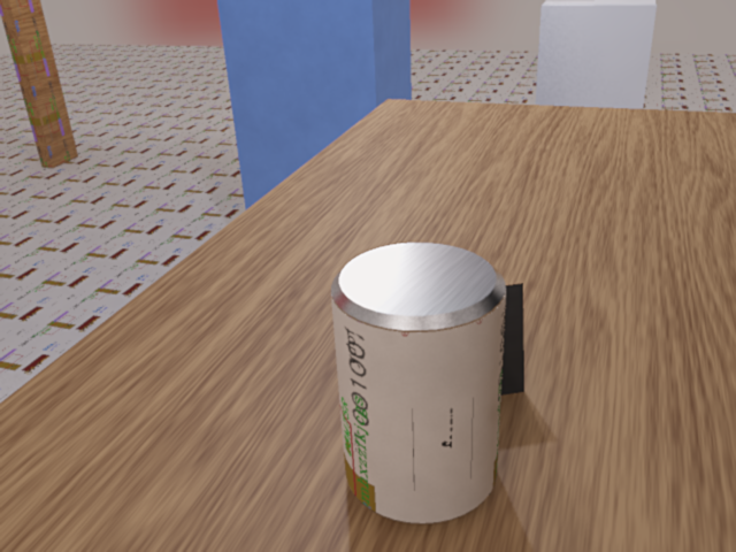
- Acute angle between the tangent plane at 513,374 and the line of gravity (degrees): 10
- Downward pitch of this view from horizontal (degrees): 28
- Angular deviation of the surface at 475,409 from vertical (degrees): 0
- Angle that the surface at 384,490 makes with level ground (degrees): 90
